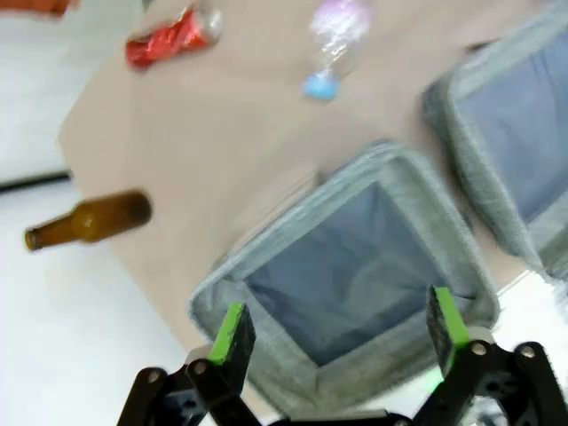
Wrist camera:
[request] How far is pixel (532, 362) from me, looking through this camera (inches)? Tell me briefly.
[reply] Pixel (532, 362) sits 2.8 inches from the camera.
[request] Along the viewing direction, how far away is pixel (552, 185) (inches)? Answer in a sentence.
[reply] From where the picture was taken, pixel (552, 185) is about 11.0 inches away.
[request] At what distance from the camera does pixel (287, 401) appear (inches)? Tell me briefly.
[reply] Measured from the camera, pixel (287, 401) is 14.4 inches away.
[request] Compared with pixel (134, 291), is pixel (409, 249) farther from the camera? (Y/N)
[reply] N
[request] Say how far pixel (134, 291) is from pixel (532, 362). In inches, please. Answer in a sentence.
[reply] Measured in 3D, the distance from pixel (134, 291) to pixel (532, 362) is 45.6 inches.
[request] Looking at this photo, what's the depth of pixel (400, 31) (inches)? Tell me briefly.
[reply] The camera's distance to pixel (400, 31) comes out to 11.7 inches.
[request] Looking at this photo, what's the depth of pixel (267, 251) (inches)? Tell me briefly.
[reply] Pixel (267, 251) has a depth from the camera of 14.9 inches.
[request] Determine the distance from pixel (400, 31) to pixel (552, 185). In inches, please. Answer in a sentence.
[reply] The direct distance between pixel (400, 31) and pixel (552, 185) works out to 9.8 inches.
